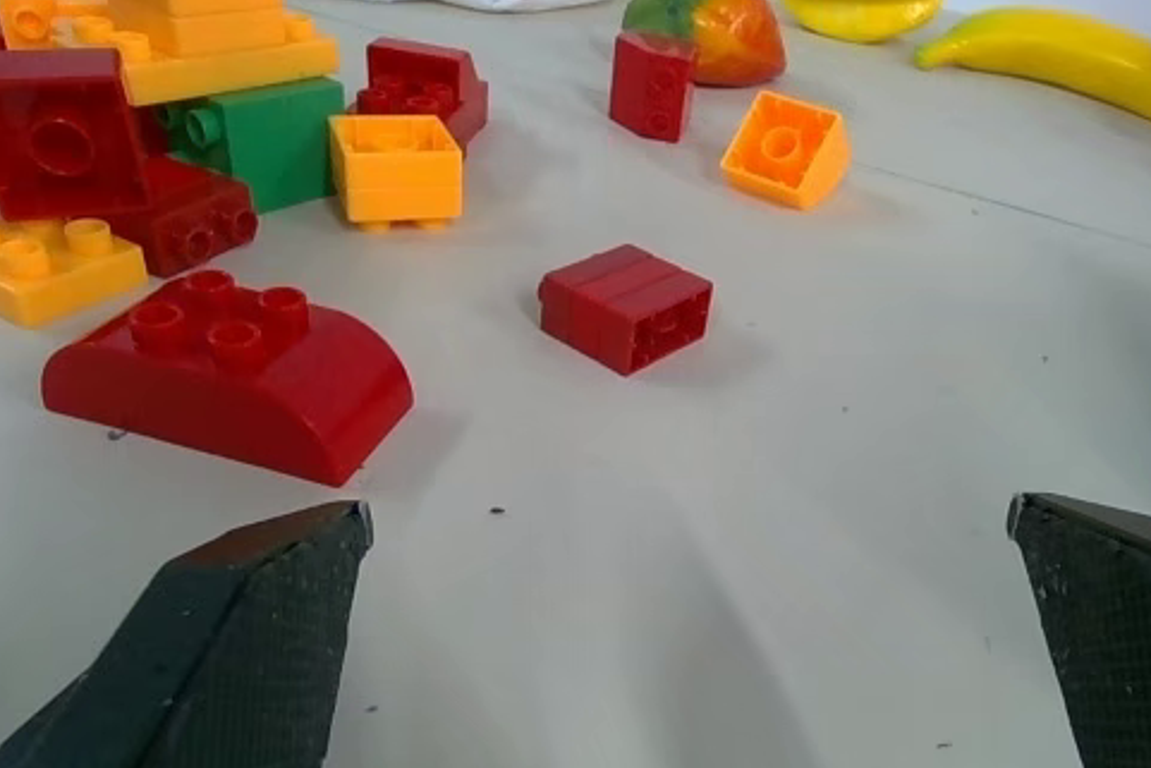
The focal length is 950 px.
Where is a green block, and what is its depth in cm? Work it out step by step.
Location: (269, 142)
Endpoints: (248, 89), (270, 211)
Apparent size = √((270 − 248)² + (211 − 89)²) = 124 px
Actual size ≈ 3.3 cm
Distance = focal length × actual size ÷ apparent size = 950 × 3.3 ÷ 124 = 25.3 cm
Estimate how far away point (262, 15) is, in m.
0.241
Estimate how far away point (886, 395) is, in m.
0.227
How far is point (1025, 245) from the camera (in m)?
0.318
